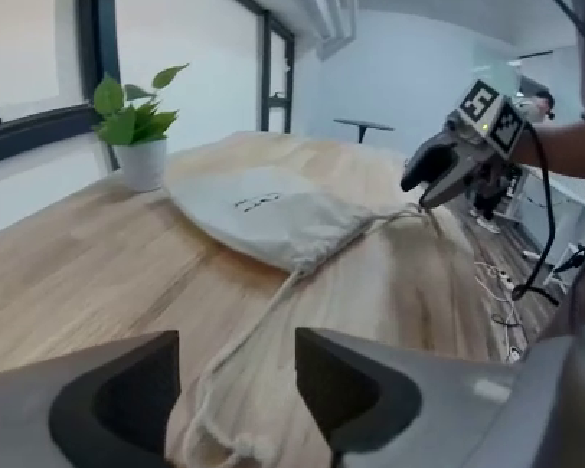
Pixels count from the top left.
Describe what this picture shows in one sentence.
A white drawstring bag lies on a wooden table near a small potted plant, with gripper jaws in the foreground and another gripper device at the right near the bag's cord.

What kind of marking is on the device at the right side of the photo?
Black-and-white square marker patterns

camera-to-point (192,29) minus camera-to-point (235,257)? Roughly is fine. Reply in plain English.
My estimate is 62 cm.

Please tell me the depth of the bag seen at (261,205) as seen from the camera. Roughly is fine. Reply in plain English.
I'd estimate 32 cm.

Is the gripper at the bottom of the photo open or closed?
The gripper is open.

